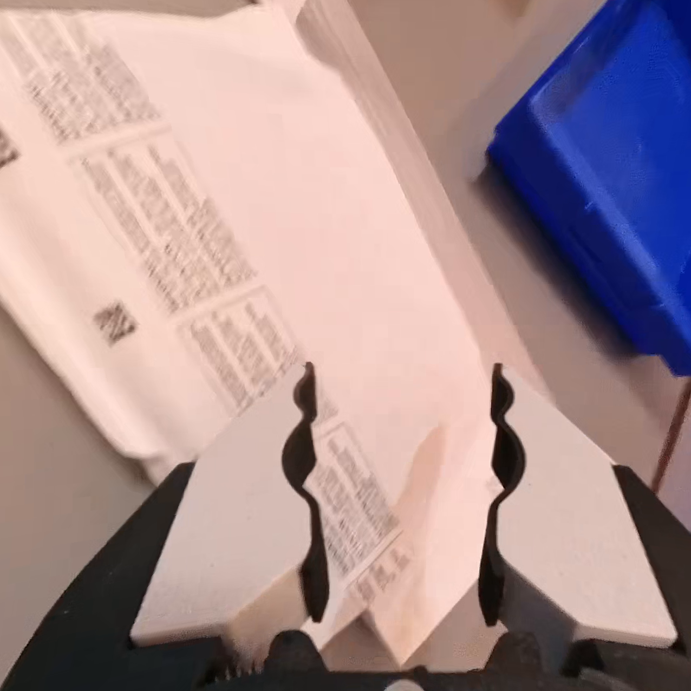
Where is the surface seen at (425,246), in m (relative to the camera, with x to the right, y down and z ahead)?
(0.037, -0.041, 0.196)

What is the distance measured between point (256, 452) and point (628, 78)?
409mm

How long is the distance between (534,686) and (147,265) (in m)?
0.154

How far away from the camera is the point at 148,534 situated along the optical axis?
0.250 ft

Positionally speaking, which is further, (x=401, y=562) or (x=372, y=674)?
(x=401, y=562)

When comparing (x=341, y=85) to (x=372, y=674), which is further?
(x=341, y=85)

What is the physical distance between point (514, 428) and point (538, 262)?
21.3 centimetres

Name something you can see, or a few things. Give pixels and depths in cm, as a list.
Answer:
- large white printed paper bag (199, 200): 16.3 cm

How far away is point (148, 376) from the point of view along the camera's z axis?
6.16 inches

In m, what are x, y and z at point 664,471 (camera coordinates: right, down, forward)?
(0.246, 0.097, 0.295)

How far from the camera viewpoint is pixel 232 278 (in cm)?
16.2

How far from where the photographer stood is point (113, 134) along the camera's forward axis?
15.9 cm

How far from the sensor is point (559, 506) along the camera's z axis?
73 millimetres

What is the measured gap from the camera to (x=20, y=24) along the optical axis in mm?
161

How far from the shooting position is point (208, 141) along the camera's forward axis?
16.9cm

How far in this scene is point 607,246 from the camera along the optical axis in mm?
241

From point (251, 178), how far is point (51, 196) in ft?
0.196
